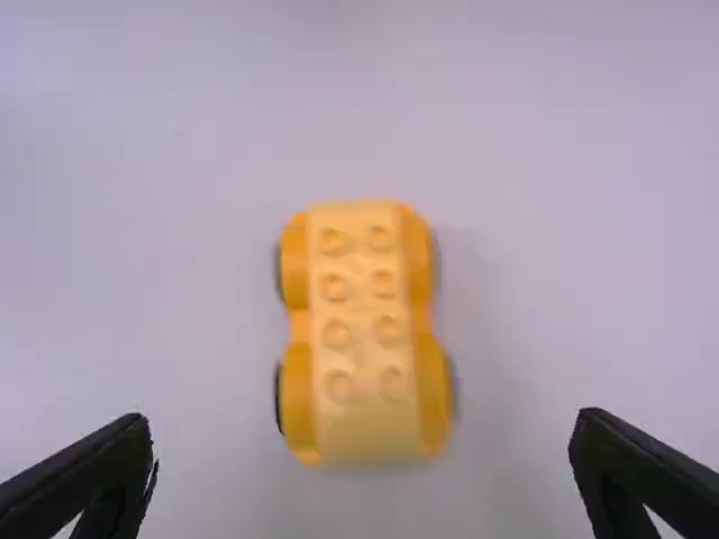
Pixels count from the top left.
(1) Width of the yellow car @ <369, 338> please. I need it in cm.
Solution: Maybe 5.1 cm.
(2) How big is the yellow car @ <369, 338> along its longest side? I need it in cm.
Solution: Around 8.8 cm, longest side.
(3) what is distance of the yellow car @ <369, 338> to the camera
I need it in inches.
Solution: Roughly 5.5 in from the viewpoint.
